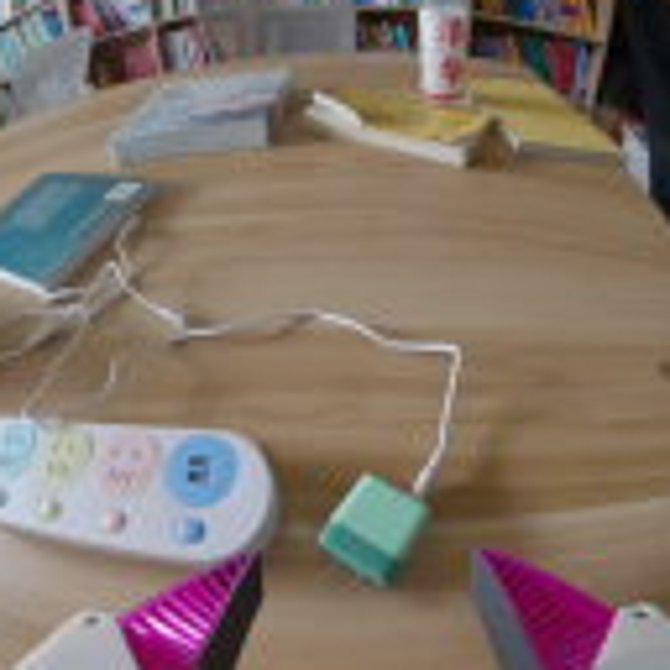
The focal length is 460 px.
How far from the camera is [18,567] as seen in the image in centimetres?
20.6

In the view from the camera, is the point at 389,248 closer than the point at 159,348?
No

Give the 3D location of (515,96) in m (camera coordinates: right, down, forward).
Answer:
(0.266, -0.371, 0.589)

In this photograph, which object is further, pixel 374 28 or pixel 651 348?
pixel 374 28

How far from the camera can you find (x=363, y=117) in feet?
1.636

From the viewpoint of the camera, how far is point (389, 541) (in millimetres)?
192

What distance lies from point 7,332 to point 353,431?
0.326 metres

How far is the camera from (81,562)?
8.35 inches

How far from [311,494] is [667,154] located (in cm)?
161.8

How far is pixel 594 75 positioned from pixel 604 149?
1.439 meters

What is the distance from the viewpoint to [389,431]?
263 millimetres

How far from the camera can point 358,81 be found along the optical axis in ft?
2.157

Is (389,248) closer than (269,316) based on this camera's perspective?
No

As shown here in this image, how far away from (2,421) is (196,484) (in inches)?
6.26

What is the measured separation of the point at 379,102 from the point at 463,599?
55.1 centimetres

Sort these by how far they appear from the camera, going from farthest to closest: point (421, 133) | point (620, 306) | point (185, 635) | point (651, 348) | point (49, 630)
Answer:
point (421, 133)
point (620, 306)
point (651, 348)
point (49, 630)
point (185, 635)

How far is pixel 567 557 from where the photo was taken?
20.4cm

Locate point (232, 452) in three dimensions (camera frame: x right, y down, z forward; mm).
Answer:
(-52, 58, 222)

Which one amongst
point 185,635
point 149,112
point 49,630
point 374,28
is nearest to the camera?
point 185,635

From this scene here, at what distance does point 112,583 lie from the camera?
205 mm

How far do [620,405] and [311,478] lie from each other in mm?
210

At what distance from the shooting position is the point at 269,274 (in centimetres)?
35.6

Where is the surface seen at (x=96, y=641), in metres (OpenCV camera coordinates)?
(-0.058, 0.070, 0.078)
